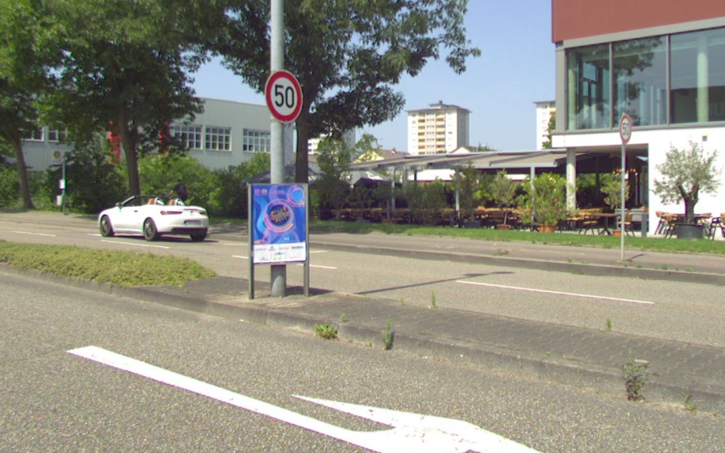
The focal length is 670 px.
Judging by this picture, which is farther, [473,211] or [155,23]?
[473,211]

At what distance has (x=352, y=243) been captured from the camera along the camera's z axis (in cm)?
1894

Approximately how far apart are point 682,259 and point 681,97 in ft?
83.0

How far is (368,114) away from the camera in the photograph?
24018 millimetres

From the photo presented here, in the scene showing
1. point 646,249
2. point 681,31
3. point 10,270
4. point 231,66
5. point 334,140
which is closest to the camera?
point 10,270

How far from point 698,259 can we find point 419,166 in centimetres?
1925

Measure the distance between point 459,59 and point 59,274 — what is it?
16220mm

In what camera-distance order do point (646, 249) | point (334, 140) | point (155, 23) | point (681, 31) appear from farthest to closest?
point (334, 140) > point (681, 31) > point (155, 23) > point (646, 249)

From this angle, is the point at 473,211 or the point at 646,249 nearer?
the point at 646,249

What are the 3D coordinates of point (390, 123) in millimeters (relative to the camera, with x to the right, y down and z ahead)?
(1103, -3840, 25633)

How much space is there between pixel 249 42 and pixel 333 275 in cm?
1363

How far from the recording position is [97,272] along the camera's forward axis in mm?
9177

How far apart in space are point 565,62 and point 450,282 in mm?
17365

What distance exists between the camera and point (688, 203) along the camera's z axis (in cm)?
2307

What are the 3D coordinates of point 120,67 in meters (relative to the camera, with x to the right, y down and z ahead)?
(-9.69, -6.20, 26.70)

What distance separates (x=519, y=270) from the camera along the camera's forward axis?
47.1 ft

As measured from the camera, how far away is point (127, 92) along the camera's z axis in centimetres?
3047

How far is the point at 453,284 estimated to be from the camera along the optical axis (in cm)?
1101

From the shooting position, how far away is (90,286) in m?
9.30

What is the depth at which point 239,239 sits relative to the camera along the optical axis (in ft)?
68.7

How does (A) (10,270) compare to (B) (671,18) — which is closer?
(A) (10,270)

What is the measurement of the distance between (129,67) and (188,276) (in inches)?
793

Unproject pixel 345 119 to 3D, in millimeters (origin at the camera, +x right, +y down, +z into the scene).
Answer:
(-611, -3822, 24517)
